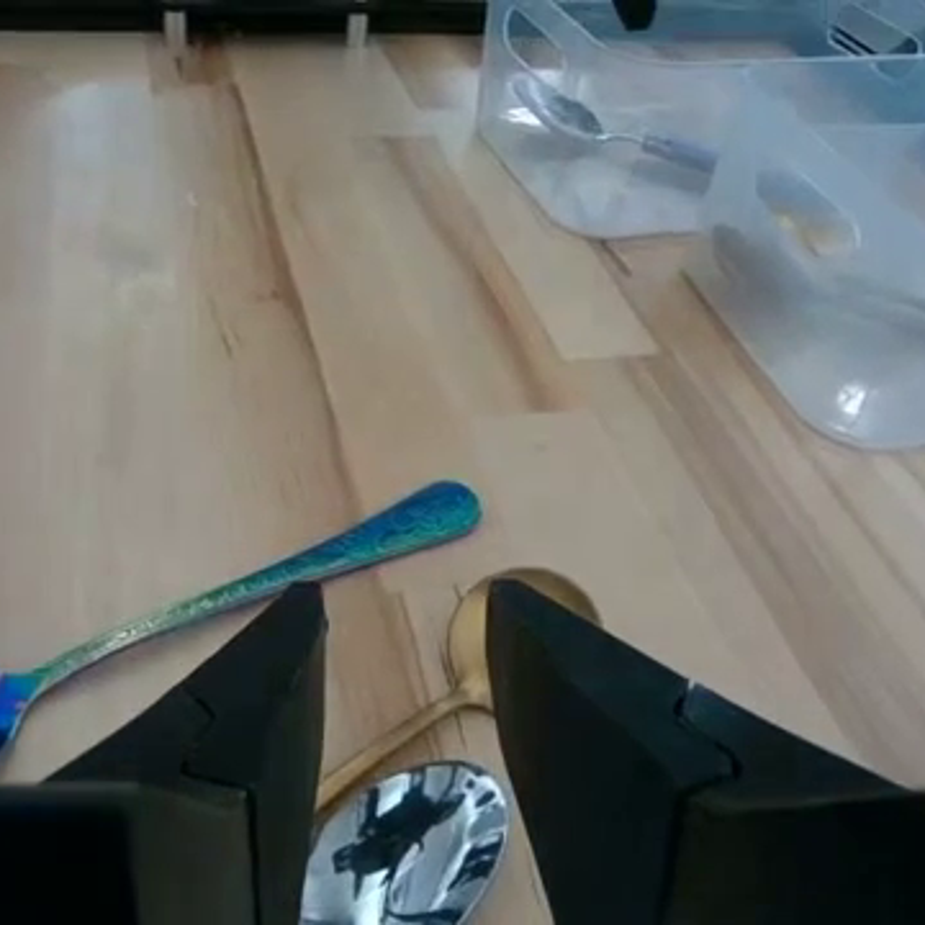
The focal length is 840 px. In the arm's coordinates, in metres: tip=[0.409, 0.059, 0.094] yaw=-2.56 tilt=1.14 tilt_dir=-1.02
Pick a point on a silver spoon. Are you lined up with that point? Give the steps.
Silver spoon: pixel (409, 844)
Spot straight below the gripper: (353, 871)
Gap right in the picture ≈ 0.012 m
Gap up in the picture ≈ 0.005 m
Picture right, in the arm's axes = (cos(yaw), sin(yaw)) = (cos(-2.56), sin(-2.56)) = (-0.836, -0.549)
Picture up, in the arm's axes = (-sin(yaw), cos(yaw)) = (0.549, -0.836)
Move = gap right × picture right + gap up × picture up = 0.012 × (-0.836, -0.549) + 0.005 × (0.549, -0.836) = (-0.007, -0.011) m
New position = tip + move = (0.409, 0.059) + (-0.007, -0.011) = (0.402, 0.048) m
Distance to move = √((-0.007)² + (-0.011)²) = 0.013 m
Lined up (within 0.02 m)? 0.013 < 0.02, so yes
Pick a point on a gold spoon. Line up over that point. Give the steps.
Gold spoon: pixel (466, 628)
Spot straight below the gripper: (353, 871)
Gap right in the picture ≈ 0.032 m
Gap up in the picture ≈ 0.066 m
Picture right, in the arm's axes = (cos(yaw), sin(yaw)) = (cos(-2.56), sin(-2.56)) = (-0.836, -0.549)
Picture up, in the arm's axes = (-sin(yaw), cos(yaw)) = (0.549, -0.836)
Move = gap right × picture right + gap up × picture up = 0.032 × (-0.836, -0.549) + 0.066 × (0.549, -0.836) = (0.009, -0.073) m
New position = tip + move = (0.409, 0.059) + (0.009, -0.073) = (0.418, -0.014) m
Distance to move = √(0.009² + (-0.073)²) = 0.074 m
Lined up already (within 0.02 m)? 0.074 ≥ 0.02, so no
